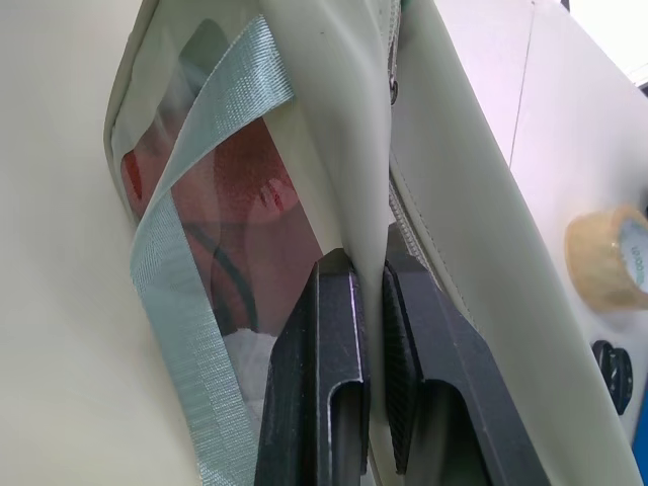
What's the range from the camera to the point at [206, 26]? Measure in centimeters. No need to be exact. That's 11 cm.
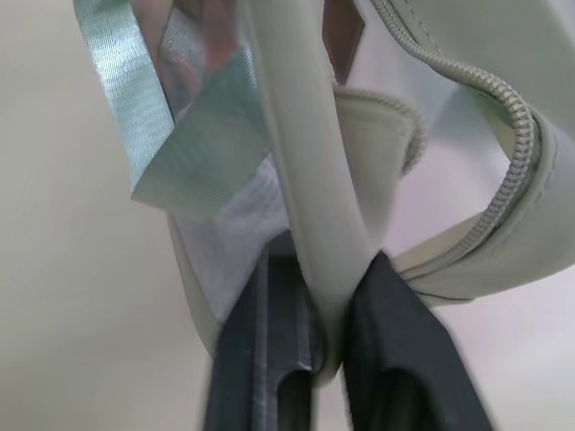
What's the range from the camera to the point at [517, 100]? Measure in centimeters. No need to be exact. That's 9 cm.
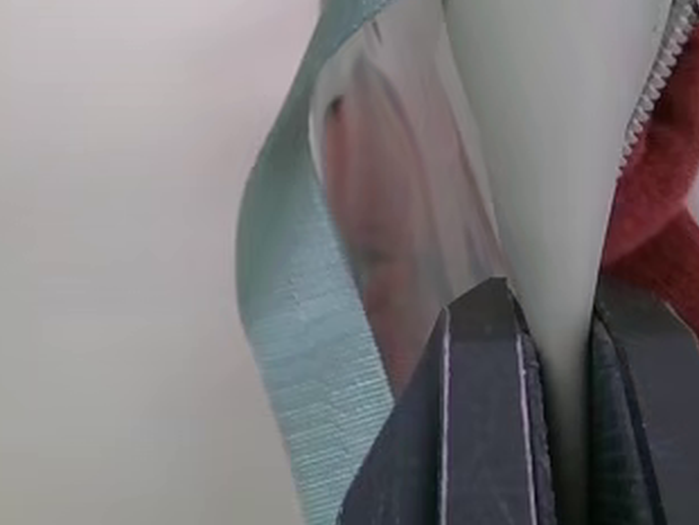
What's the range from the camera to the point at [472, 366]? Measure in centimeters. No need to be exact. That's 7 cm.
